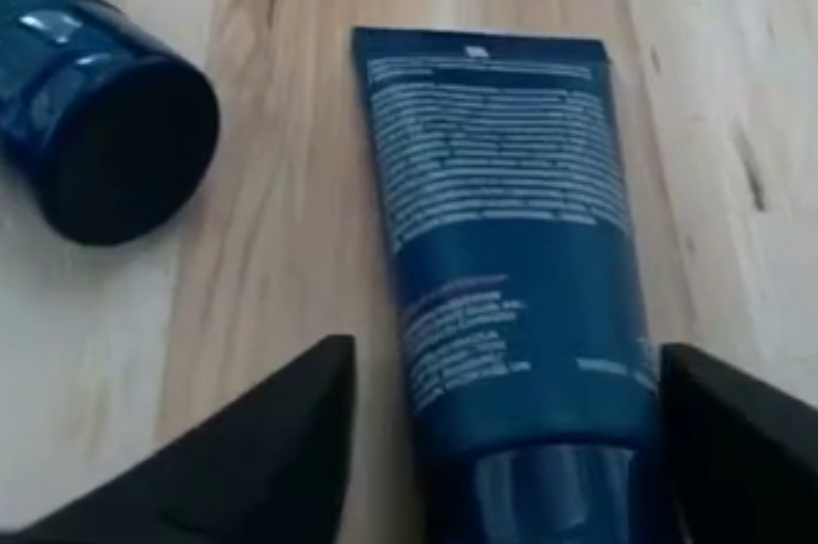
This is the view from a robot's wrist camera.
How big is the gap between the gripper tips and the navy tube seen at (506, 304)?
1.7 cm
